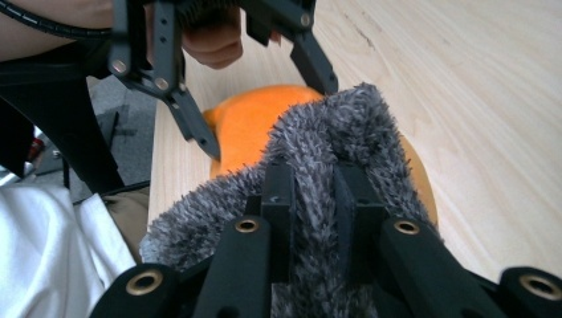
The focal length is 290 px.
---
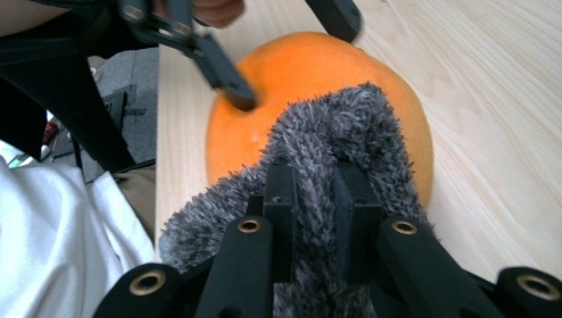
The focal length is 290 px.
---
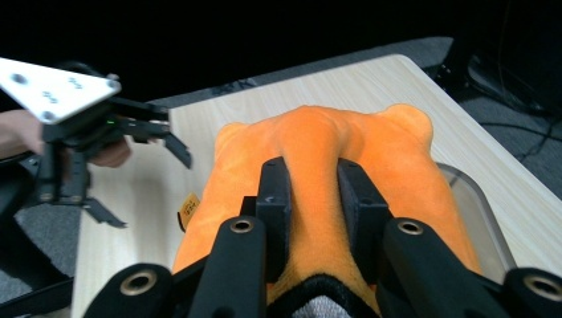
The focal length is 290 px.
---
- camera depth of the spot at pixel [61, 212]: 1.148 m
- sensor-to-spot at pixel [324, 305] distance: 0.063 m
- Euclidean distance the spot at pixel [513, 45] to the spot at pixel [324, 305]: 1.754 m
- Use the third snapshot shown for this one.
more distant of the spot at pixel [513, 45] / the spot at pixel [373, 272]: The spot at pixel [513, 45]
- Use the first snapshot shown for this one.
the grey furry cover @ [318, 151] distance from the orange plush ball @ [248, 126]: 0.051 m
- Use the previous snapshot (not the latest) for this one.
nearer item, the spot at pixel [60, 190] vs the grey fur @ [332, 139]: The grey fur @ [332, 139]
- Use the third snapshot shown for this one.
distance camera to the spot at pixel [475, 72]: 1.512 m
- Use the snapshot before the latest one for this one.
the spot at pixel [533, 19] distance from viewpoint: 0.264 m
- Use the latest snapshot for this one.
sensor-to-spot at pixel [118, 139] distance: 0.299 m
